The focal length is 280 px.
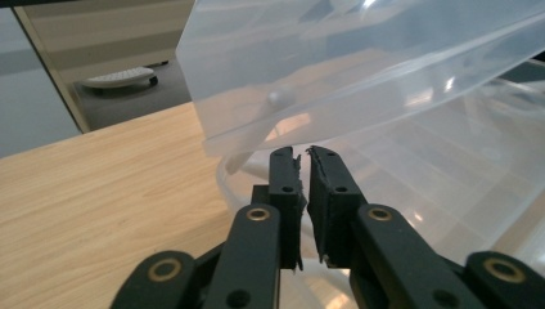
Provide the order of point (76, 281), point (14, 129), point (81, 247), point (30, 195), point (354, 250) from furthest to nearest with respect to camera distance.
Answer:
point (14, 129), point (30, 195), point (81, 247), point (76, 281), point (354, 250)

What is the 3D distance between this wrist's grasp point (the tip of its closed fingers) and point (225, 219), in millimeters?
216

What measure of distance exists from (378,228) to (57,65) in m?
1.442

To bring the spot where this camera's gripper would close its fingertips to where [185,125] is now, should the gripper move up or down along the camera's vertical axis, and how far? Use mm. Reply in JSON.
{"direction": "up", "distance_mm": 53}

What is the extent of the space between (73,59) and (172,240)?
1222 millimetres

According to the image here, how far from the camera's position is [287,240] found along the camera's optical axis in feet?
0.261

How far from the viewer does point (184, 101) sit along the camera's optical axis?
1.687 m

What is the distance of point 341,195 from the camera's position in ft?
0.256

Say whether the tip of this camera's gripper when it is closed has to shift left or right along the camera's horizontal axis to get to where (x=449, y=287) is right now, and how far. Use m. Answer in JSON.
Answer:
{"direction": "right", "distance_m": 0.021}

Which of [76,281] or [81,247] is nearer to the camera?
[76,281]

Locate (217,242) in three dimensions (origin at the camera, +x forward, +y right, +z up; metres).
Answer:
(0.287, -0.057, -0.091)

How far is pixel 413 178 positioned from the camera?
357 mm

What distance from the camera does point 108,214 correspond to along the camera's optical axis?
1.025 ft

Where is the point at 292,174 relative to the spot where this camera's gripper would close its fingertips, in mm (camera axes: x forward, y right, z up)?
(-21, -3, 1)

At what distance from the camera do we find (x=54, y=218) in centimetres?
30.7

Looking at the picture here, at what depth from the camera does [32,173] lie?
14.26 inches

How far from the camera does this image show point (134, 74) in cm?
173.3

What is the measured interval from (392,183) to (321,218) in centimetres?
29.7

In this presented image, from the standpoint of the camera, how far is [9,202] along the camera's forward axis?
32.3cm

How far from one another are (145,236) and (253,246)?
0.898ft

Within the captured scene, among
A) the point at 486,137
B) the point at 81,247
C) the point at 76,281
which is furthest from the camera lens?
the point at 486,137

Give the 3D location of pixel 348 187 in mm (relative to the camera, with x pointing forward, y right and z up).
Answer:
(81, 22, -10)

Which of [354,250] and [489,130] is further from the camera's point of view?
[489,130]

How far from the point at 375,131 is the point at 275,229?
39.8 centimetres

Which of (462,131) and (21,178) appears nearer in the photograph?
(21,178)

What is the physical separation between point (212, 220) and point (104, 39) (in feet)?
3.997

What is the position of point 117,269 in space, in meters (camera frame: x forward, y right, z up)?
(0.264, -0.148, -0.110)
